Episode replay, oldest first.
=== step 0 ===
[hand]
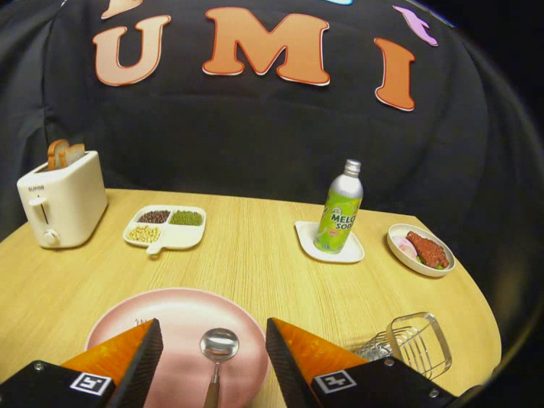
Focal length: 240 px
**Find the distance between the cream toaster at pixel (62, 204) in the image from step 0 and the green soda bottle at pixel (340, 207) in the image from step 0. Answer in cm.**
46.9

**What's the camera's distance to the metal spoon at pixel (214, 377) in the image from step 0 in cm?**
16.3

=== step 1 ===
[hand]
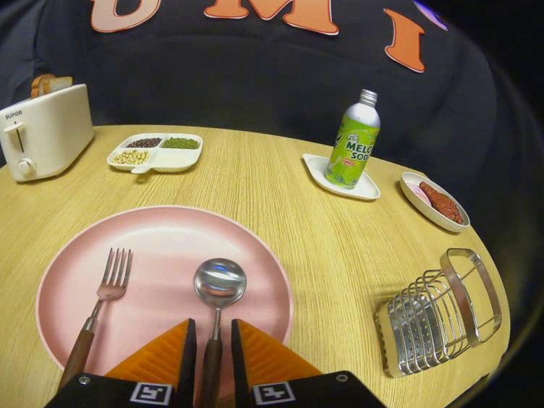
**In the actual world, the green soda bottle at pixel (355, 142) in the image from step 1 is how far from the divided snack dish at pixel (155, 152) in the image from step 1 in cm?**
31.7

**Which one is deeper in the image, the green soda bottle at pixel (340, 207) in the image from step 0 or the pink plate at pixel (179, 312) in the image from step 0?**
green soda bottle

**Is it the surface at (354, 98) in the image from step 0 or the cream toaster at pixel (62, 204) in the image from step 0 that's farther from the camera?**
surface at (354, 98) in the image from step 0

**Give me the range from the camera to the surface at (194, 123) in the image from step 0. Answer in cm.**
62.5

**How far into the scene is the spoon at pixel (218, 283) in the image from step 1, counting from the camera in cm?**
16.9

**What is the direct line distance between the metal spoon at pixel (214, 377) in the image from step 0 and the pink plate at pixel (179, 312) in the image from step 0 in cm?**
11.1

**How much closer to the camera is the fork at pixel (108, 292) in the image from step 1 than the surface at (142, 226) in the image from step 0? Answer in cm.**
26.5

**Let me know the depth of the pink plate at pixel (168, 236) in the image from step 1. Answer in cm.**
21.2

